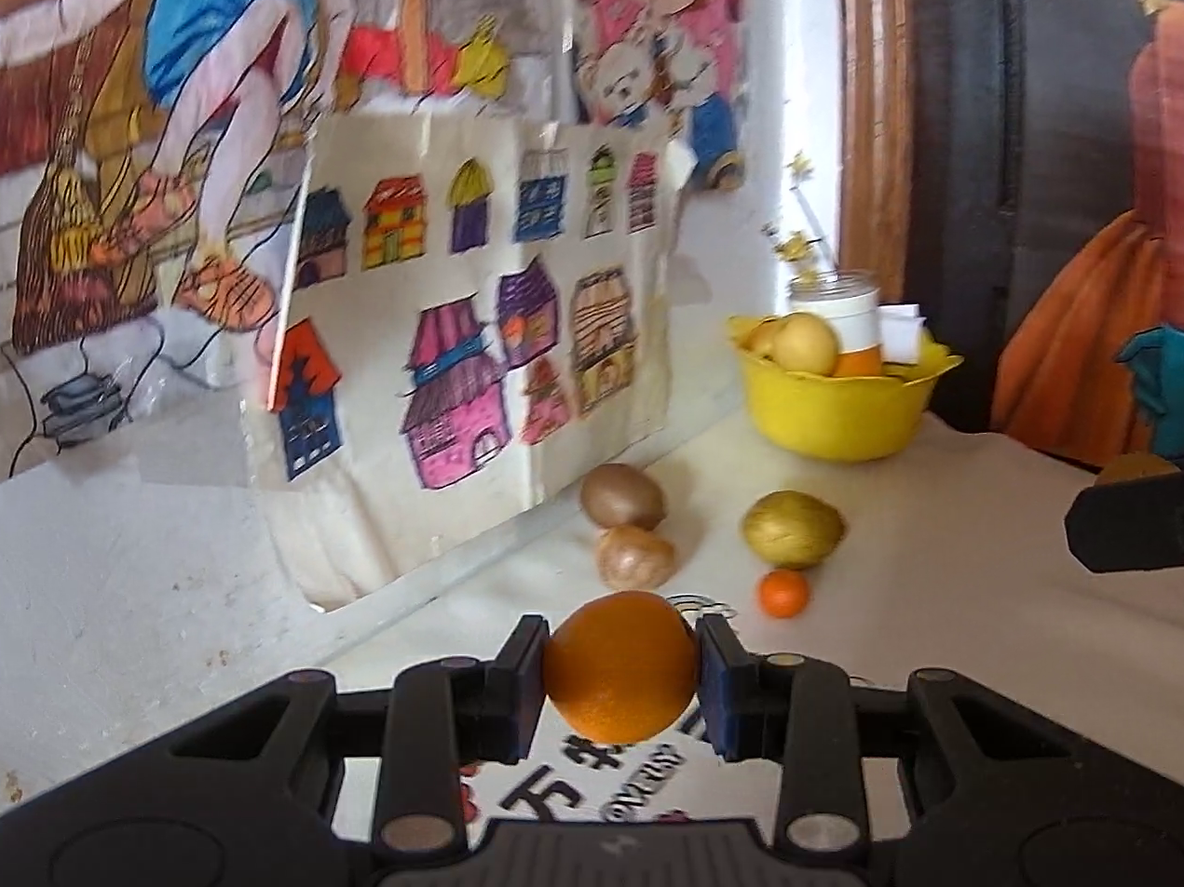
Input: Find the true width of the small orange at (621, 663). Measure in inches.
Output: 1.3 inches.
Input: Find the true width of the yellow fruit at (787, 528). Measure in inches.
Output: 2.4 inches.
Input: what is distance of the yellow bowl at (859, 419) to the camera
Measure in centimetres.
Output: 56.1 centimetres.
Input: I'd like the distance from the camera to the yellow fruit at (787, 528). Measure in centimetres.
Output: 44.6 centimetres.
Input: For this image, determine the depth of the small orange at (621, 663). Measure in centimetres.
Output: 13.4 centimetres.
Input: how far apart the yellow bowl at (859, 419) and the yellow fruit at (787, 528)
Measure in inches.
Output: 6.6 inches.
